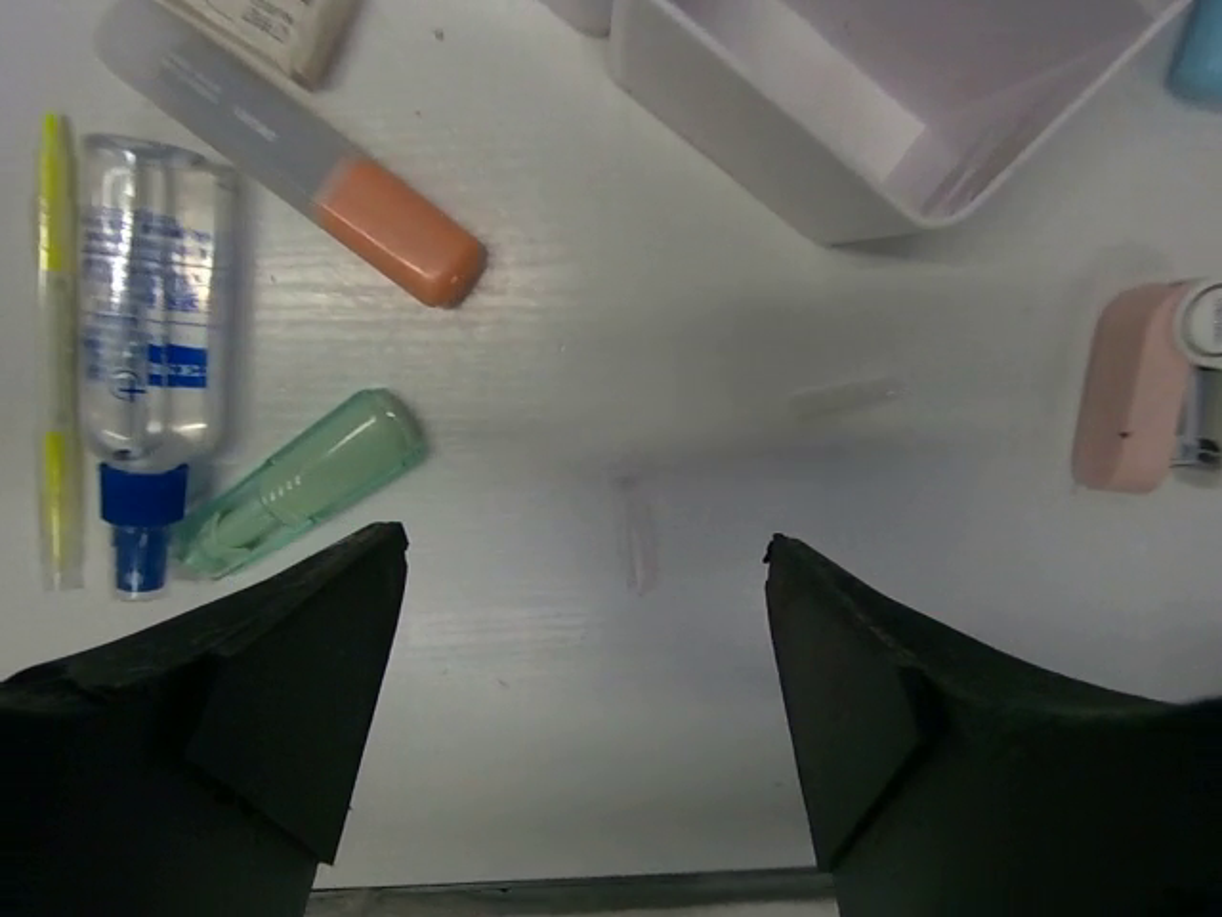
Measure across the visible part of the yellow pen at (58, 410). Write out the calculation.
Physical size: about 14.5 cm
Edge pixels: (53, 113), (62, 587)
Apparent size = sqrt((62 - 53)^2 + (587 - 113)^2) = 474 px
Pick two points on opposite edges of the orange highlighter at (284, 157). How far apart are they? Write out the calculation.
Physical size: about 2.4 cm
Edge pixels: (265, 184), (316, 115)
Apparent size = sqrt((316 - 265)^2 + (184 - 115)^2) = 86 px
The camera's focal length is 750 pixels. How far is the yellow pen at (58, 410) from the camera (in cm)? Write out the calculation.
Distance = focal length * physical size / apparent size = 750 * 14.5 / 474 = 22.9 cm
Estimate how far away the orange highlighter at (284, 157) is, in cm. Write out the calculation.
Distance = focal length * physical size / apparent size = 750 * 2.4 / 86 = 20.9 cm
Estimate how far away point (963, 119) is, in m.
0.197
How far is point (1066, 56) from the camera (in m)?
0.155
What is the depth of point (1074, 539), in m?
0.249
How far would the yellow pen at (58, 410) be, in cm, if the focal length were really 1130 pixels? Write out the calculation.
Distance = focal length * physical size / apparent size = 1130 * 14.5 / 474 = 34.6 cm
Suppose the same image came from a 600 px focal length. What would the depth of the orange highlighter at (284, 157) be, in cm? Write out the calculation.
Distance = focal length * physical size / apparent size = 600 * 2.4 / 86 = 16.7 cm
